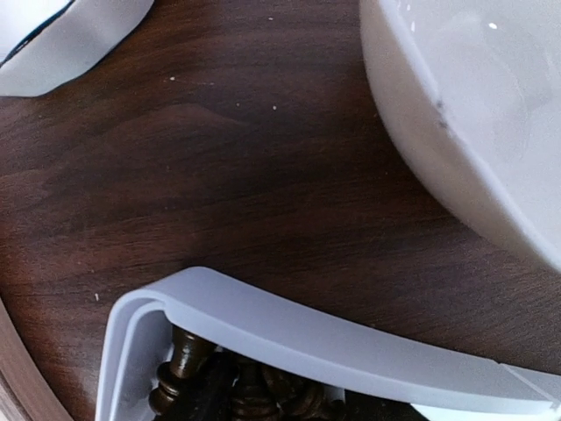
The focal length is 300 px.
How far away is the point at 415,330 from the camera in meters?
0.098

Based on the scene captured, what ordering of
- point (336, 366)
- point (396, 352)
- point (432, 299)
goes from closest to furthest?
point (336, 366), point (396, 352), point (432, 299)

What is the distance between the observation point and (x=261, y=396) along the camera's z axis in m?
0.079

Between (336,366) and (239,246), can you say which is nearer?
(336,366)

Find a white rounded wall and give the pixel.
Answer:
(473, 114)

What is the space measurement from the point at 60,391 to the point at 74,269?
6.9 cm

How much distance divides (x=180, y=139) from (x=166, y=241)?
37 mm

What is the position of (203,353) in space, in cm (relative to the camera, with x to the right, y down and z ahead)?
(-2.2, 3.9, 7.2)

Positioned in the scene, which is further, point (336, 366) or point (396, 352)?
point (396, 352)

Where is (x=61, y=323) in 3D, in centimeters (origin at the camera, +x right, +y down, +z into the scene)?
(-9.9, 5.1, 9.9)

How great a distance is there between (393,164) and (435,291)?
50 mm

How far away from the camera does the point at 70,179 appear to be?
101mm

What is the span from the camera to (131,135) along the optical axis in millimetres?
101

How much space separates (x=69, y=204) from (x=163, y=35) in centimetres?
8.0

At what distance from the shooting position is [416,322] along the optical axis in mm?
98

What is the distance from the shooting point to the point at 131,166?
0.332ft

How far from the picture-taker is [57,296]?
99 millimetres

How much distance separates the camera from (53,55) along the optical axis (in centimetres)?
7.4
